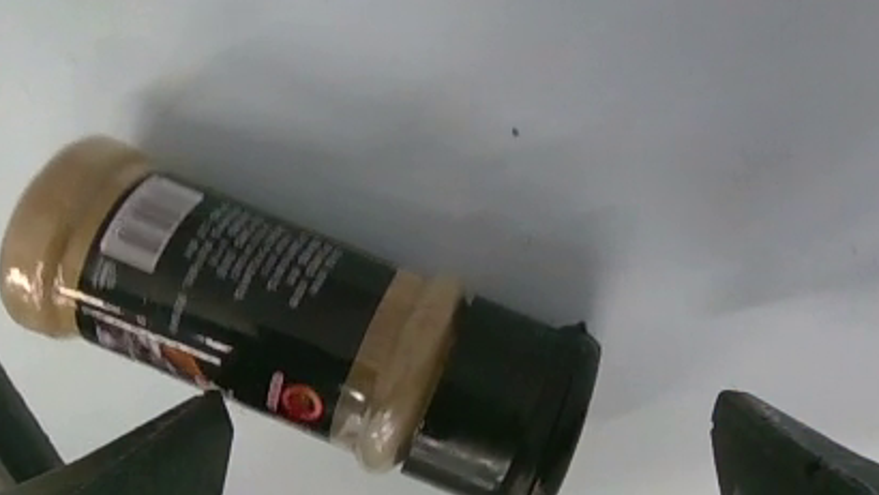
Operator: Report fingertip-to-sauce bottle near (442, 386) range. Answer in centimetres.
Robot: Approximately 0.8 cm.
